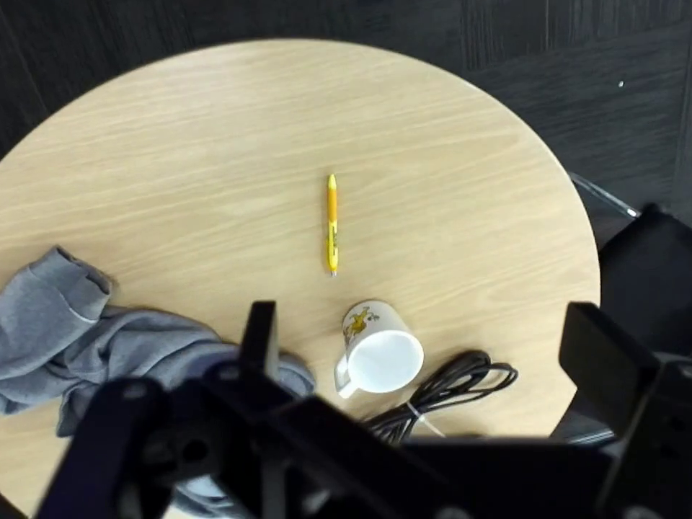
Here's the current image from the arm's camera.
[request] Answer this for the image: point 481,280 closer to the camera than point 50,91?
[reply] Yep.
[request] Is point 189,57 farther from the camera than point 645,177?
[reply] Nope.
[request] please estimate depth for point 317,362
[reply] 0.75 m.
